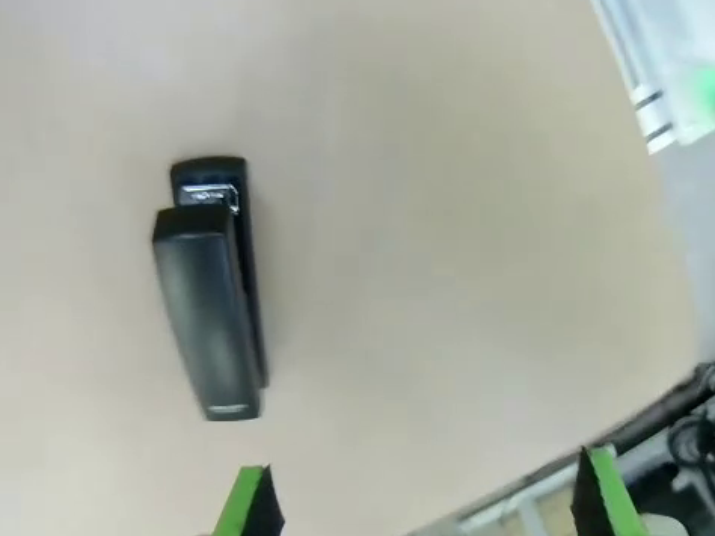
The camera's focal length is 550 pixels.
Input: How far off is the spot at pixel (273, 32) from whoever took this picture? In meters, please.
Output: 0.209 m.
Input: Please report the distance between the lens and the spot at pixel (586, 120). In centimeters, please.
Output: 23.7 cm.
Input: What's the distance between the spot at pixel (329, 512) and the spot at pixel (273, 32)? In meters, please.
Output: 0.290 m.
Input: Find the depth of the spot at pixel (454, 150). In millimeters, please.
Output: 240 mm.
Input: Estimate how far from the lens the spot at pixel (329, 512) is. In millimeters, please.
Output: 339 mm.
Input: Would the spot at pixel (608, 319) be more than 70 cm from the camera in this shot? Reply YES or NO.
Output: NO.
